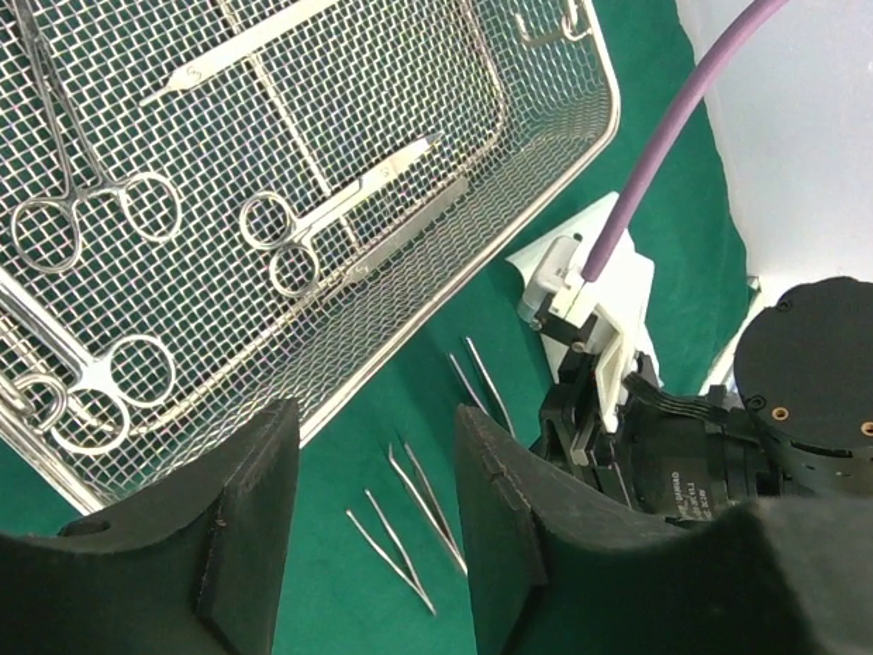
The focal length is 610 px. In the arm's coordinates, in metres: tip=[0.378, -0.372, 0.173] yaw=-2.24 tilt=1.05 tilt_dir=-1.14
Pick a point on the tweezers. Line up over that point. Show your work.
Tweezers: at (411, 578)
Going straight down, the gripper lands at: (174, 385)
Offset right in the picture: about 0.147 m
Offset up in the picture: about -0.122 m
Picture right, in the arm's axes = (cos(yaw), sin(yaw)) = (cos(-2.24), sin(-2.24)) = (-0.620, -0.784)
Picture up, in the arm's axes = (-sin(yaw), cos(yaw)) = (0.784, -0.620)
Move = offset right * picture right + offset up * picture up = 0.147 * (-0.620, -0.784) + (-0.122) * (0.784, -0.620) = (-0.187, -0.040) m
Target = tip + move = (0.378, -0.372) + (-0.187, -0.040) = (0.191, -0.412) m
Length of the move = sqrt((-0.187)^2 + (-0.040)^2) = 0.191 m
Lined up before the move (within 0.02 m)? 0.191 >= 0.02, so no
